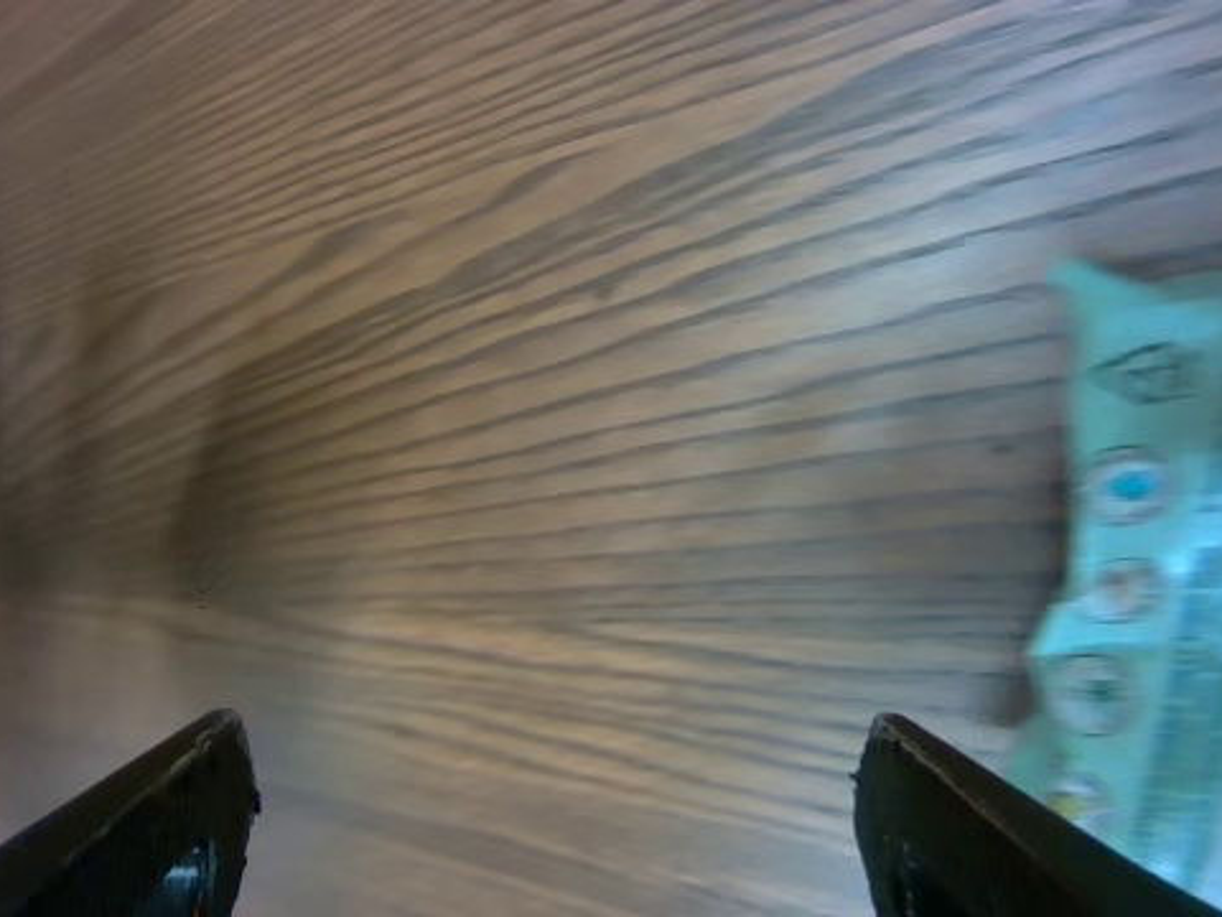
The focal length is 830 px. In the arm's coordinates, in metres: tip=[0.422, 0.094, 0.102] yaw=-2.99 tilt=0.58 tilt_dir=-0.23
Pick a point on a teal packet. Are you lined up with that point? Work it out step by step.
Teal packet: at (1200, 729)
Going straight down, the gripper lands at: (804, 520)
Gap right in the picture ≈ 0.070 m
Gap up in the picture ≈ -0.013 m
Picture right, in the arm's axes = (cos(yaw), sin(yaw)) = (cos(-2.99), sin(-2.99)) = (-0.989, -0.151)
Picture up, in the arm's axes = (-sin(yaw), cos(yaw)) = (0.151, -0.989)
Move = gap right · picture right + gap up · picture up = 0.070 · (-0.989, -0.151) + (-0.013) · (0.151, -0.989) = (-0.071, 0.002) m
New position = tip + move = (0.422, 0.094) + (-0.071, 0.002) = (0.351, 0.096) m
Length of the move = √((-0.071)² + 0.002²) = 0.071 m
Lined up (within 0.02 m)? 0.071 ≥ 0.02, so no
